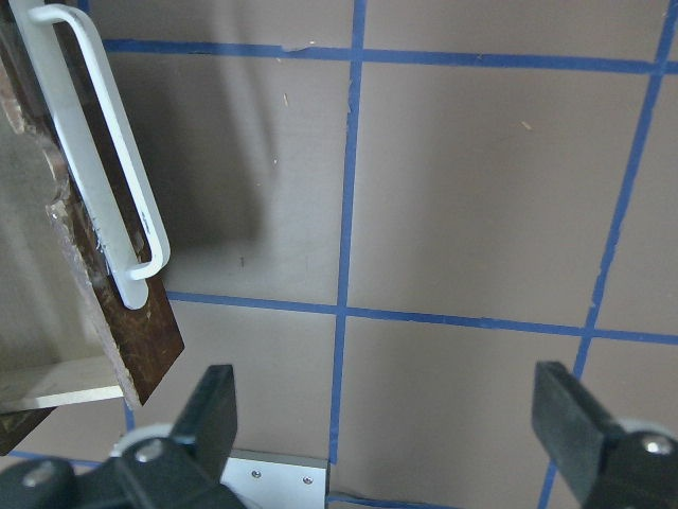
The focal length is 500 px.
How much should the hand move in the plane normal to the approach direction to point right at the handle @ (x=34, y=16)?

left 0.188 meters / up 0.142 meters

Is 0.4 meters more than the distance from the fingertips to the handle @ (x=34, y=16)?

yes

